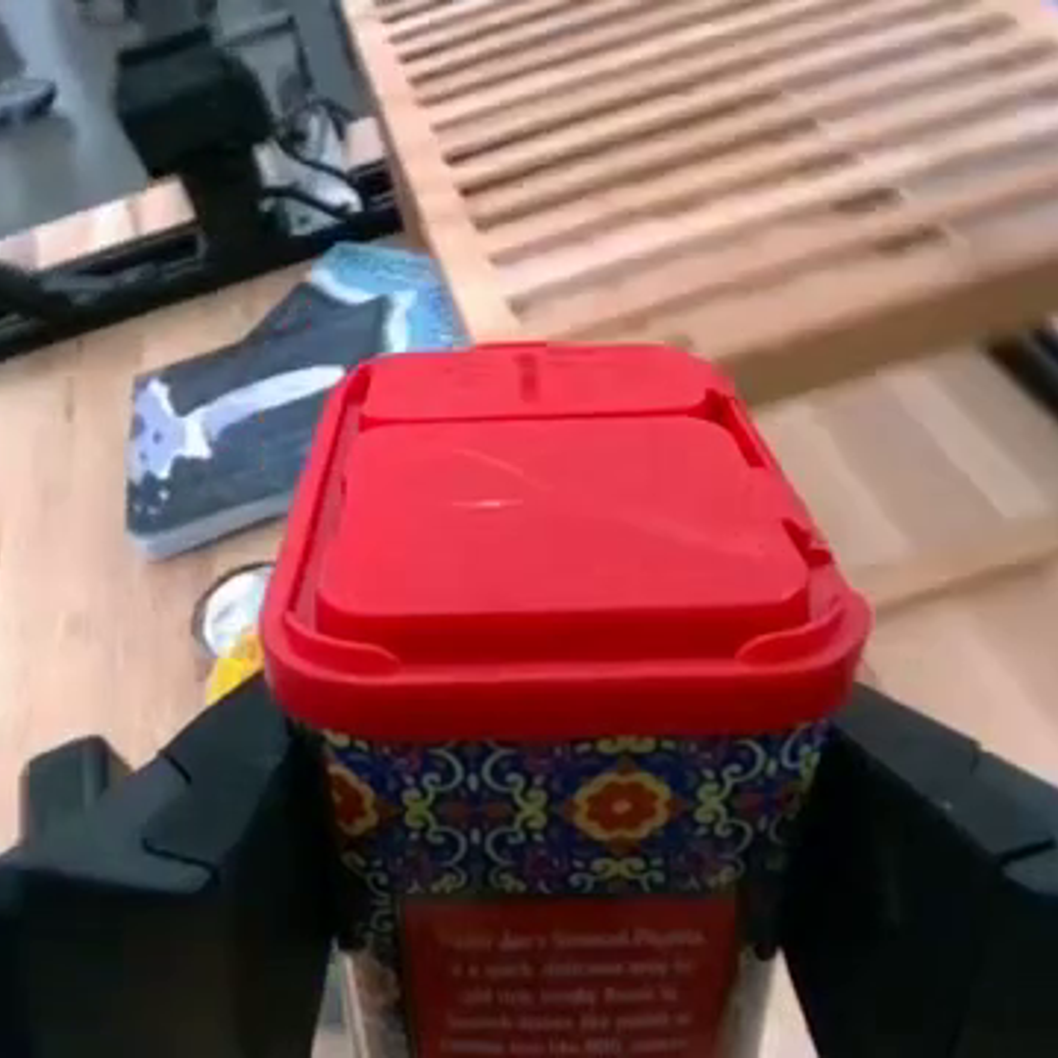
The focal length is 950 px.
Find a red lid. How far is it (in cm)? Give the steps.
Location: (559, 577)
Endpoints: (286, 542), (821, 542)
Apparent span = 821 - 286 = 535 px
Actual span ≈ 4.4 cm
Depth = focal length * actual span / apparent span = 950 * 4.4 / 535 = 7.8 cm
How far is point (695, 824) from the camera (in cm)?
7.5
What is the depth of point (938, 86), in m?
0.34
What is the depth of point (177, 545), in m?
0.50
